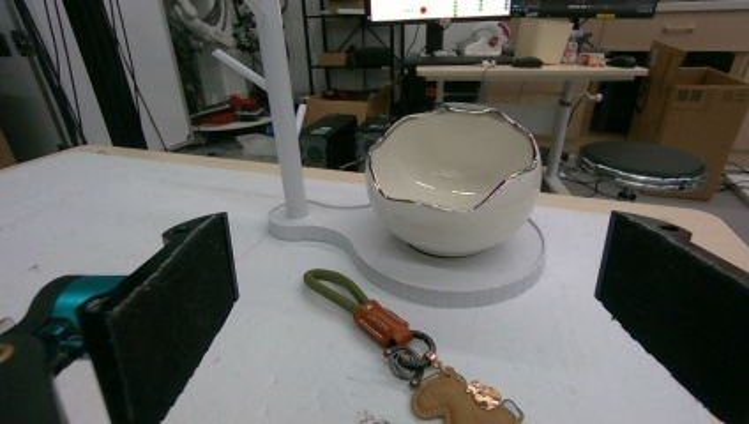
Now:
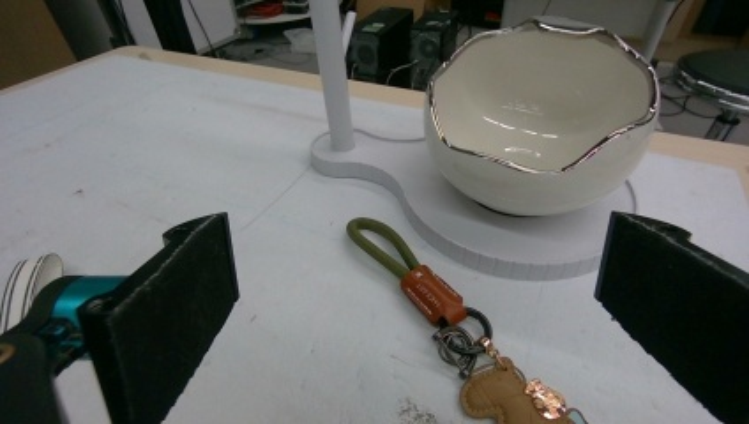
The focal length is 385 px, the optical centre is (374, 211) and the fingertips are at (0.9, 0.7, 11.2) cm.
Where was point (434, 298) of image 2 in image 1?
[383, 324]
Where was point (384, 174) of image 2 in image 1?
[335, 233]
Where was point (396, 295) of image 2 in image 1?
[350, 329]
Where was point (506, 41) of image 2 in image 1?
[426, 121]
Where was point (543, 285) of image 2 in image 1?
[476, 310]
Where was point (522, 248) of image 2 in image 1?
[455, 280]
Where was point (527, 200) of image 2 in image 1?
[454, 239]
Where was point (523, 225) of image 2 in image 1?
[455, 263]
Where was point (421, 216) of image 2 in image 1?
[368, 262]
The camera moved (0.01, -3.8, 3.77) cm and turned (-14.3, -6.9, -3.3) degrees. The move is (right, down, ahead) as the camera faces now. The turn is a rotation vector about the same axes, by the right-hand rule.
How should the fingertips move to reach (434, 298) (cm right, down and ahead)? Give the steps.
In image 1: (383, 324)
Lens distortion: small
With the camera's turn undone = (383, 324) rotated by (14.3, 6.9, 3.3) degrees = (425, 227)
Disparity in y = 227 - 298 = -71 px
Pixels from centre = 227 - 211 = 16 px
Depth = (focal length · move down - pixels from centre · move ahead) / disparity = (385 · (-3.8) - 16 · 3.77) / (-71) = (-1463 - 60.32) / (-71) = -1523.32 / (-71) = 21.5 cm
Right of the camera = (x - centre x) · depth / focal length = (434 - 374) · 21.5 / 385 = 3.4 cm
Down from the camera = (y - centre y) · depth / focal length = (298 - 211) · 21.5 / 385 = 4.9 cm
Offset = (right, down, depth) - fingertips = (3.4, 4.9, 21.5) - (0.9, 0.7, 11.2) = (2.5, 4.2, 10.3) cm
Between the fingers? no
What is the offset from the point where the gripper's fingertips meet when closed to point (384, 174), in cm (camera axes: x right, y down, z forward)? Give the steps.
In image 1: (335, 233)
Lens distortion: small
With the camera's turn undone = (335, 233) rotated by (14.3, 6.9, 3.3) degrees = (383, 135)
Disparity in y = 135 - 174 = -39 px
Pixels from centre = 135 - 211 = -76 px
Depth = (focal length · move down - pixels from centre · move ahead) / disparity = (385 · (-3.8) - (-76) · 3.77) / (-39) = (-1463 - (-286.52)) / (-39) = -1176.48 / (-39) = 30.2 cm
Right of the camera = (x - centre x) · depth / focal length = (384 - 374) · 30.2 / 385 = 0.8 cm
Down from the camera = (y - centre y) · depth / focal length = (174 - 211) · 30.2 / 385 = -2.9 cm
Offset = (right, down, depth) - fingertips = (0.8, -2.9, 30.2) - (0.9, 0.7, 11.2) = (-0.1, -3.6, 19.0) cm
Between the fingers? no
